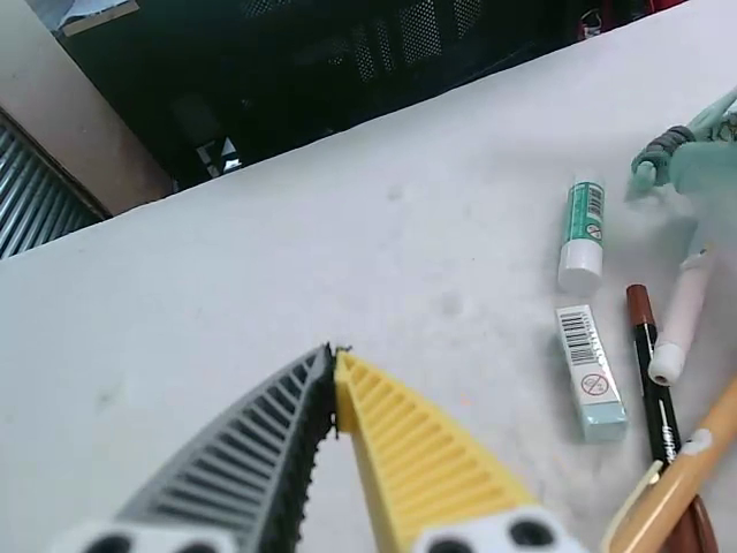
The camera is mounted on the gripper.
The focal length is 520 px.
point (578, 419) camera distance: 0.213 m
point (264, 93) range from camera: 0.548 m
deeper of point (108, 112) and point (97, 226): Point (108, 112)
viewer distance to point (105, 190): 1.047 m
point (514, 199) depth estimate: 0.332 m
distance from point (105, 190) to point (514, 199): 0.955 m
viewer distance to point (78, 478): 0.264 m
